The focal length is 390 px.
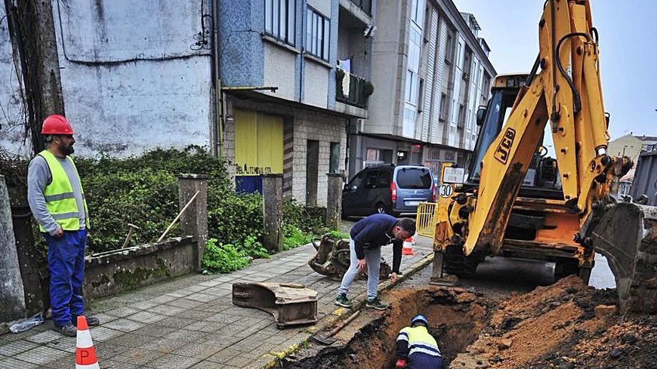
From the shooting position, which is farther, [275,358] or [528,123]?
[528,123]

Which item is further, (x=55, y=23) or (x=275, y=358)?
(x=55, y=23)

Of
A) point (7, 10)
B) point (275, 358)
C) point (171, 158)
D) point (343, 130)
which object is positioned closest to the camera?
point (275, 358)

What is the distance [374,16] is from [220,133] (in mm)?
10746

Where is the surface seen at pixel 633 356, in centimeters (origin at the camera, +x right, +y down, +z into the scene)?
(209, 118, 268)

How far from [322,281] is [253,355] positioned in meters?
2.59

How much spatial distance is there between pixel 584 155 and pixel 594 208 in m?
0.64

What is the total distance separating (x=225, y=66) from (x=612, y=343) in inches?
350

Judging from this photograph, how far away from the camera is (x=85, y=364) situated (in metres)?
2.77

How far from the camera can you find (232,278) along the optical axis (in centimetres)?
620

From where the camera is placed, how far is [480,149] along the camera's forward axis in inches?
261

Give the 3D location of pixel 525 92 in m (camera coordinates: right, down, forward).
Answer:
(2.74, -1.29, 5.46)

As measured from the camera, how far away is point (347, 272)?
5.20 metres

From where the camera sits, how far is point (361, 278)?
21.3ft

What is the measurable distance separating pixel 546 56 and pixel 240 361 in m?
4.96

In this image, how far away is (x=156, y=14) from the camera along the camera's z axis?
931cm

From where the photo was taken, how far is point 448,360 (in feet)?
17.0

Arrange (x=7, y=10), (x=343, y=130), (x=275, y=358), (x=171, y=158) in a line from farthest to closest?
(x=343, y=130) → (x=171, y=158) → (x=7, y=10) → (x=275, y=358)

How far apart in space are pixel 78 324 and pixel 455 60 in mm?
27494

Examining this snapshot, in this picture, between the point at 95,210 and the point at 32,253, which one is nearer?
the point at 32,253

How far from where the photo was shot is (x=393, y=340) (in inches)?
208

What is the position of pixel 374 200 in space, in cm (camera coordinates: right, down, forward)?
(156, 54, 1341)

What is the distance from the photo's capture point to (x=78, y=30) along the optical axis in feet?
32.9
